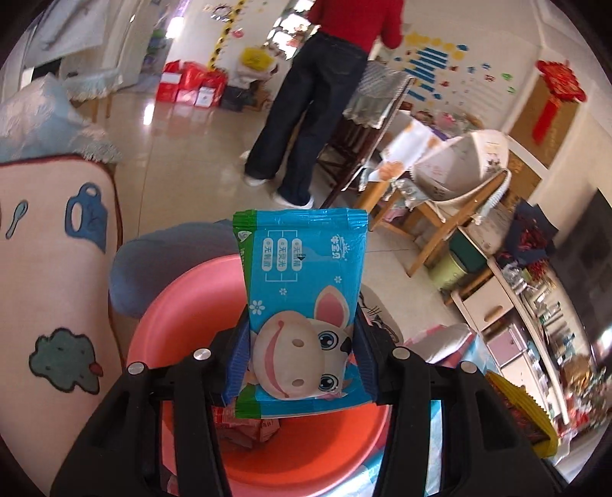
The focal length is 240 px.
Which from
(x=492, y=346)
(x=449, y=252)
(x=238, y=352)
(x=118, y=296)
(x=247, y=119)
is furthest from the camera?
(x=247, y=119)

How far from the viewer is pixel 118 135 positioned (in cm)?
115.6

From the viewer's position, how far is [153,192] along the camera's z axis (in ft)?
3.146

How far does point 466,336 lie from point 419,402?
41.8 cm

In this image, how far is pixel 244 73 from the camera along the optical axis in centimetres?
217.2

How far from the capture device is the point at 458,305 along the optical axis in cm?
125.5

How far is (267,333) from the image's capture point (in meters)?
0.096

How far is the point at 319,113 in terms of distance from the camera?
37.42 inches

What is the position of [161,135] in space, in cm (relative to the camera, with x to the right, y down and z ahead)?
(-105.3, -86.1, 137.5)

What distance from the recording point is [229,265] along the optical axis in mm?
207

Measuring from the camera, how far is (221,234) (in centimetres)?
28.1

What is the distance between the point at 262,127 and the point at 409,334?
2330mm

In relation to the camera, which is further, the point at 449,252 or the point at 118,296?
the point at 449,252

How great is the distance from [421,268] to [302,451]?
1.629 metres

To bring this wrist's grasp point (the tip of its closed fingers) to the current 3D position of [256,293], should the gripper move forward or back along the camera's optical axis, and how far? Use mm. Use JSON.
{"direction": "back", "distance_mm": 30}

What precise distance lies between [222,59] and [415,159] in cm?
252.7

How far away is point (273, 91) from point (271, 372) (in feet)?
10.565

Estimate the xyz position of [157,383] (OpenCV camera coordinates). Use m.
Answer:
(-0.052, 0.048, 0.062)

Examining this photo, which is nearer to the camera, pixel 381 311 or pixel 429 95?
pixel 381 311

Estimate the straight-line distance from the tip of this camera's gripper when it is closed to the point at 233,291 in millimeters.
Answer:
120

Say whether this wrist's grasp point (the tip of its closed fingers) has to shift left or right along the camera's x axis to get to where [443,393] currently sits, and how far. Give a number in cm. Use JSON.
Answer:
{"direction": "right", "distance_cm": 5.0}

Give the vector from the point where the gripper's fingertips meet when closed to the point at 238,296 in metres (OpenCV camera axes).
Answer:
(-0.067, 0.015, 0.106)

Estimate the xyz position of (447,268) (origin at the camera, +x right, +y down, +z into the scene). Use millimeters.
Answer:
(990, 128, 1379)

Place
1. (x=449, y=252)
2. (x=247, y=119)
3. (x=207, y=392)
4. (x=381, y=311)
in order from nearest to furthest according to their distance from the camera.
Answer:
(x=207, y=392) < (x=381, y=311) < (x=449, y=252) < (x=247, y=119)

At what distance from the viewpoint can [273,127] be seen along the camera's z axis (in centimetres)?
108.2

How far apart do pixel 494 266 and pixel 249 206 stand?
4.871 ft
